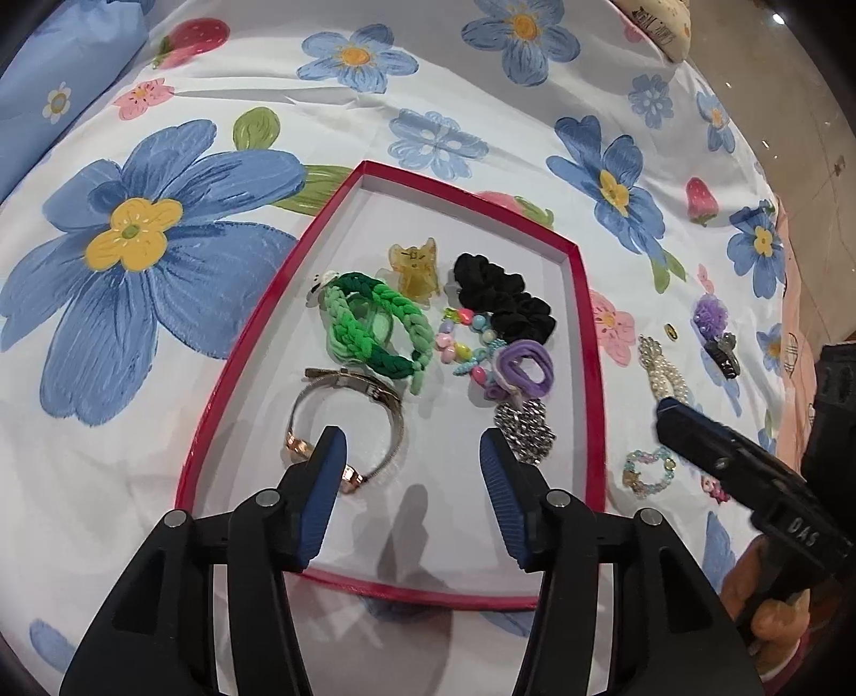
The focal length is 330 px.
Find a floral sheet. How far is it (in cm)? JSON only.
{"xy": [144, 240], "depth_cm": 16.6}
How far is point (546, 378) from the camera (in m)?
0.199
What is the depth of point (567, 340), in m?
0.245
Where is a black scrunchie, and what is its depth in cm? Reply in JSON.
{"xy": [521, 315], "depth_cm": 20.8}
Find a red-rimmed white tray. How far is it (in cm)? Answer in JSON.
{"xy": [417, 535], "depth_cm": 14.8}
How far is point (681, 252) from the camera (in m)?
0.453
